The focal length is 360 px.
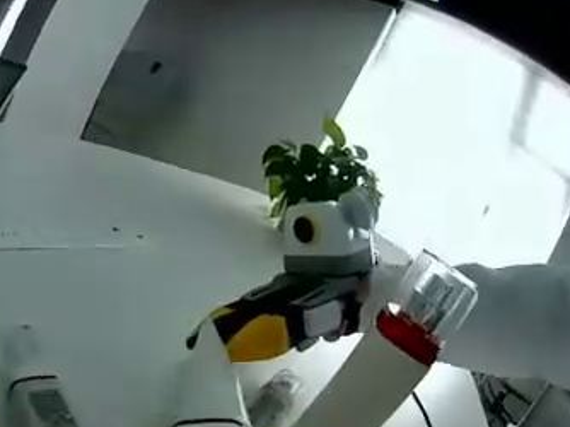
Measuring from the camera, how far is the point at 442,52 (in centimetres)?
238.6

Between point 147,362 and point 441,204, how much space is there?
240.0cm

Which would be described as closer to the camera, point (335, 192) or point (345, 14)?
point (335, 192)

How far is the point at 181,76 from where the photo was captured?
2.977 m

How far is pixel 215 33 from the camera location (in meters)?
2.932

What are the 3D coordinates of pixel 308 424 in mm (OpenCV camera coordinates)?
(17, 116, 177)

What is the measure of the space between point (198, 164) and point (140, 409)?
279.6 centimetres

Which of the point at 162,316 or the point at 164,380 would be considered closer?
the point at 164,380

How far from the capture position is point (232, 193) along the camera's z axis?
4.345 ft

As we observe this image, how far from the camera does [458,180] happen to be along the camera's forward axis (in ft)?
7.507

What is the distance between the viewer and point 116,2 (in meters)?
2.247

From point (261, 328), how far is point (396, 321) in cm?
9.6

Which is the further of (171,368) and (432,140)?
(432,140)

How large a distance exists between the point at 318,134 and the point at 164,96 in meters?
1.424

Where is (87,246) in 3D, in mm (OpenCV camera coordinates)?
(-203, 29, 333)

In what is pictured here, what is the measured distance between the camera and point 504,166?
218.7 cm

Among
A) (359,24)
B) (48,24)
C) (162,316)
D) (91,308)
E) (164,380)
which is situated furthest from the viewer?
(359,24)

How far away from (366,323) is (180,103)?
2.993 meters

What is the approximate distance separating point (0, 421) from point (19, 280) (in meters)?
0.137

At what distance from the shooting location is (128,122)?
10.131 feet

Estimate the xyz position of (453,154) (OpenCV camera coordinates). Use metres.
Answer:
(1.181, -0.449, 2.312)

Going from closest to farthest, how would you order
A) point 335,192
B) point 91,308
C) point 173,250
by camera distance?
point 91,308 < point 173,250 < point 335,192

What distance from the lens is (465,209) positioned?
2.254 metres
